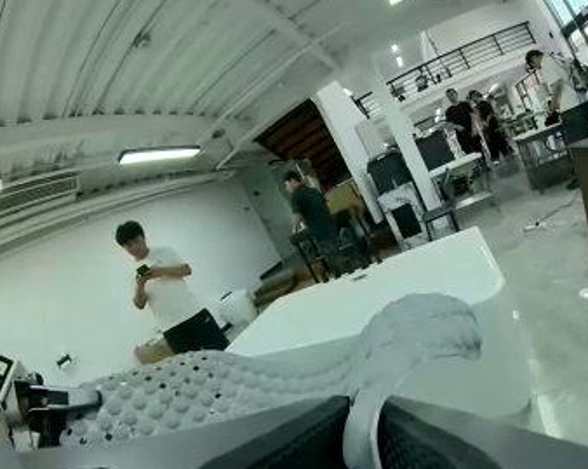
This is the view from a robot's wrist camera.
Prompt: From where this photo was taken, how far away is the spot at <533, 245>?
Response: 155 centimeters.

Prompt: Does the spot at <127, 362> or the spot at <228, 303> sit farther from the camera?
Response: The spot at <228, 303> is deeper.

Prompt: Which sits in front relative to the camera, the spot at <228, 332> or the spot at <138, 92>?
Response: That would be the spot at <138, 92>.

Prompt: how far between the spot at <360, 245> and the spot at <127, 362>
Response: 353 centimeters

Prompt: is the spot at <360, 245> further away than 560 centimeters from cam
Response: nope

Prompt: Is it more than 210 centimeters from the camera to the spot at <127, 167>?
Response: yep

